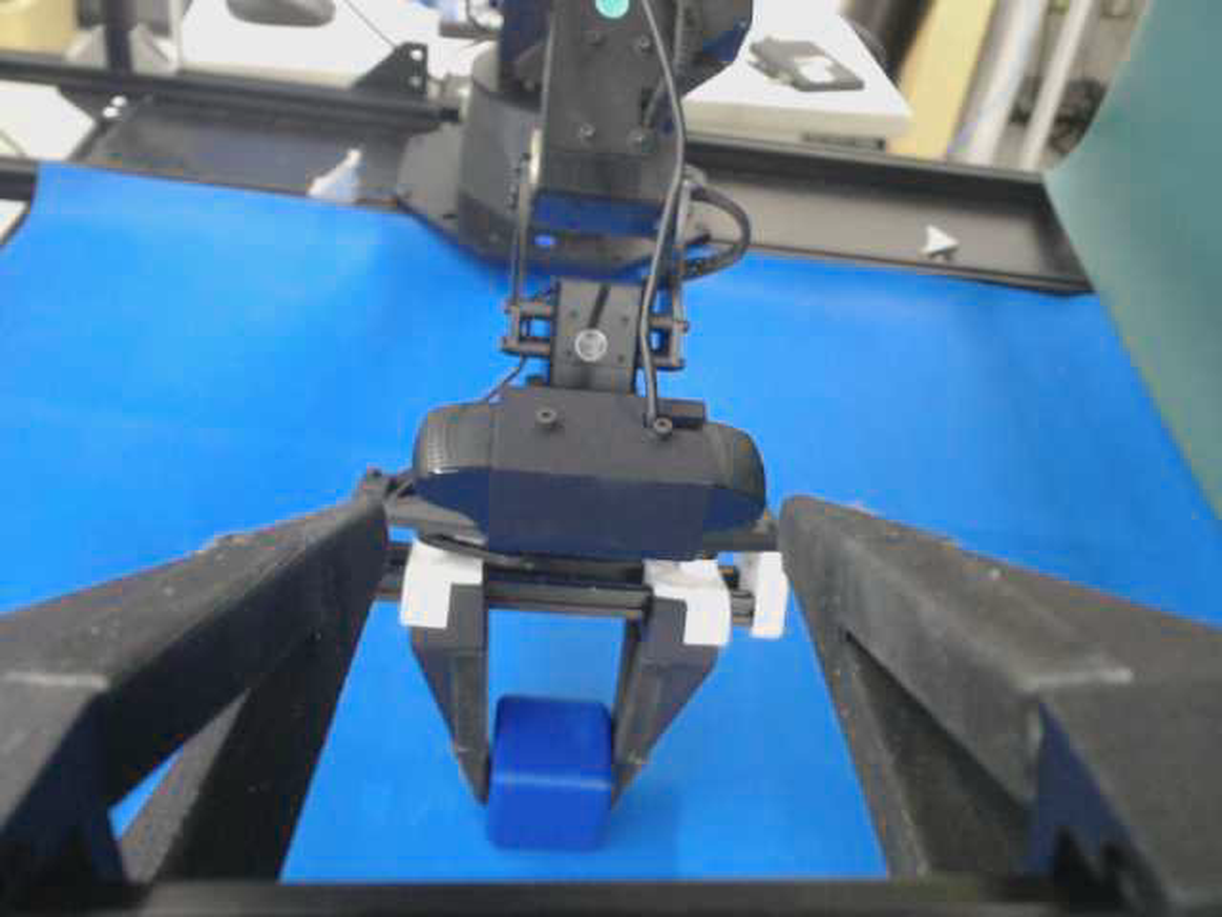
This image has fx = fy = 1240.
Side to side, the width of the block is about 4.2 cm.
